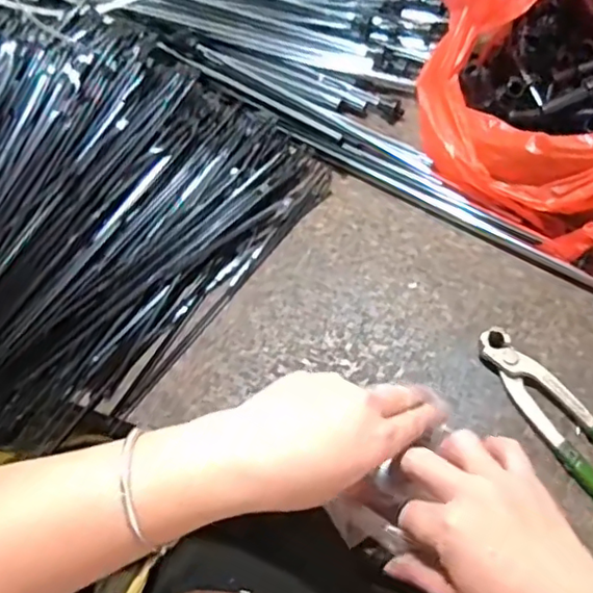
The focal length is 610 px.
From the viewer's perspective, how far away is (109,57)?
1.728 feet

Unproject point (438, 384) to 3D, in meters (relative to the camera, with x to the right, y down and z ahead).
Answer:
(0.105, 0.065, 0.435)

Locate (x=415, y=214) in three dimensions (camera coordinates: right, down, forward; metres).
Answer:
(0.102, -0.068, 0.511)

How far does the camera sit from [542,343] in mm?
435

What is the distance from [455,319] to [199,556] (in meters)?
0.308

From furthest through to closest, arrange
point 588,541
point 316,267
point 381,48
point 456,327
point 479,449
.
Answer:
point 381,48, point 316,267, point 456,327, point 588,541, point 479,449

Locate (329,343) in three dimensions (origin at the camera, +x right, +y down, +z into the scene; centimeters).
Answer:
(2.7, 3.6, 46.3)

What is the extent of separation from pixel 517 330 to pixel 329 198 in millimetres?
195

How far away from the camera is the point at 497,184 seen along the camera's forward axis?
458mm

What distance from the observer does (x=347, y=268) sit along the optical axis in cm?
49.5

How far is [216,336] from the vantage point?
18.99 inches

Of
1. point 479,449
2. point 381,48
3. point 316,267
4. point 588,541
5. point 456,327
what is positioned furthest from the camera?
point 381,48

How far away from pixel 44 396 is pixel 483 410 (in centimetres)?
31.5

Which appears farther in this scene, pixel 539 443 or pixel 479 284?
pixel 479 284

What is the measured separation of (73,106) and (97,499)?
1.108 feet

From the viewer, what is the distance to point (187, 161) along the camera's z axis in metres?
0.522

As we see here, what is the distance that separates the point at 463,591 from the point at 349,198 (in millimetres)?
338

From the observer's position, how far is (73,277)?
1.624ft

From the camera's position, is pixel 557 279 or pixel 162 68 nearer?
pixel 557 279

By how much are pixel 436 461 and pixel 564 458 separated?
124 millimetres

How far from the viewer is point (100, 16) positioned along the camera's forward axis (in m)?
0.596

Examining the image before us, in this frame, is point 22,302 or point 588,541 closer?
point 588,541

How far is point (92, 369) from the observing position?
47.6 centimetres
